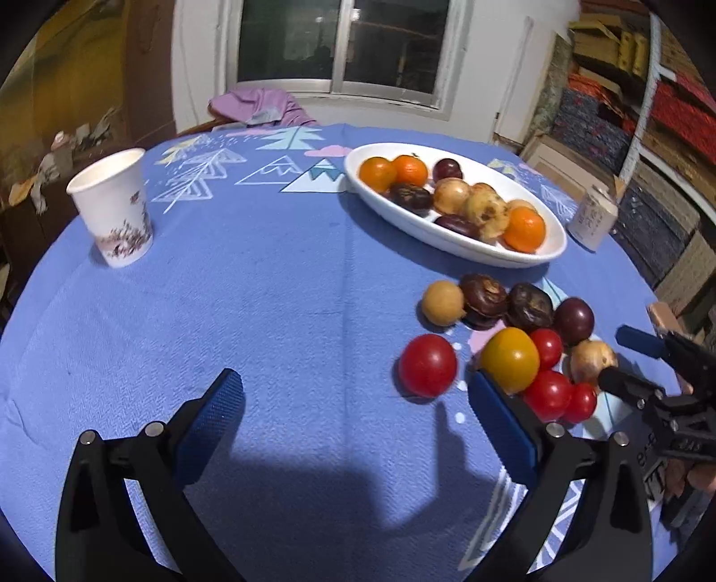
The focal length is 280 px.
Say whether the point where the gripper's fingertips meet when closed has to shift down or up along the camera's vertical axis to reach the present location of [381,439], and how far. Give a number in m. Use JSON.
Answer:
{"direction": "down", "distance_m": 0.035}

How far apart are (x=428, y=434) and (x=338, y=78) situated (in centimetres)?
147.0

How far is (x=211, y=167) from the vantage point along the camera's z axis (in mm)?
309

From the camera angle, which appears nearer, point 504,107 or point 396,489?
point 396,489

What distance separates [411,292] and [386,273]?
2.4 cm

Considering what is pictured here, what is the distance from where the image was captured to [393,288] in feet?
0.623

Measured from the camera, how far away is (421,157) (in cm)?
34.2

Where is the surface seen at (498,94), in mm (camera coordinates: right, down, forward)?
(779, -1078, 1032)

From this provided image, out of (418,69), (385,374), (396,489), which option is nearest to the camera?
(396,489)

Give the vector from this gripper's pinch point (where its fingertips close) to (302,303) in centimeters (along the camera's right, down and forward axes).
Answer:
(-3.2, -3.0, 4.1)

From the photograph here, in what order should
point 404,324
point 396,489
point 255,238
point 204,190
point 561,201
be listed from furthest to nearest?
point 561,201 > point 204,190 > point 255,238 > point 404,324 > point 396,489

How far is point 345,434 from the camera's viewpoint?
0.392 feet

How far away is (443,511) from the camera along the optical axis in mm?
94

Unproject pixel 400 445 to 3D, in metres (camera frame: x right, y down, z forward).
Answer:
(0.022, 0.072, 0.118)

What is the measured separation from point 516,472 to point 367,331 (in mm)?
115

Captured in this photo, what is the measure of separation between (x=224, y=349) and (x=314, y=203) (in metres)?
0.172

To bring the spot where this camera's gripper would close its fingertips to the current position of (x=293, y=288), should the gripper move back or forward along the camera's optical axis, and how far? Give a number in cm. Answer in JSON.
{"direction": "forward", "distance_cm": 4.9}

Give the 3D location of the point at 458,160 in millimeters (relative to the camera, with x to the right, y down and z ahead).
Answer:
(152, -195, 347)

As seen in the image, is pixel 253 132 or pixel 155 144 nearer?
pixel 253 132

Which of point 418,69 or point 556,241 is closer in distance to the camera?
point 556,241

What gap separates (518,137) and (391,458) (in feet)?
5.709

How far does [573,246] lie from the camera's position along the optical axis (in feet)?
0.977

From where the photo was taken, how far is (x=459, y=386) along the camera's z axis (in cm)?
14.3

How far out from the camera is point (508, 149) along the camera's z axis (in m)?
1.263

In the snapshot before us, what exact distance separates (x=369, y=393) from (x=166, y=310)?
0.454ft

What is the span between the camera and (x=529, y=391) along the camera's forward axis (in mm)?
124

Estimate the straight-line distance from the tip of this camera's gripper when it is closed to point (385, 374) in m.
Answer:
0.024
